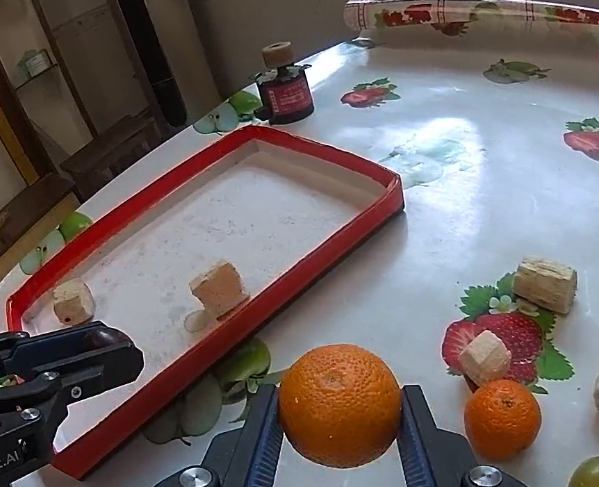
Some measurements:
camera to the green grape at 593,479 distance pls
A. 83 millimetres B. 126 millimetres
B. 126 millimetres
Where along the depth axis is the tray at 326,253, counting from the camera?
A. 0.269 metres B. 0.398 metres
A. 0.269 metres
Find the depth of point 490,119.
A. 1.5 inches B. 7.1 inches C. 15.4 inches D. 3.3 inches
C. 15.4 inches
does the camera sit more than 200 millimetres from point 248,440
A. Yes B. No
B. No
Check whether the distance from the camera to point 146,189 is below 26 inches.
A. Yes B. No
A. Yes
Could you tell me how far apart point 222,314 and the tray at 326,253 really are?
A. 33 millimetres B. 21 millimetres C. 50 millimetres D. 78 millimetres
D. 78 millimetres
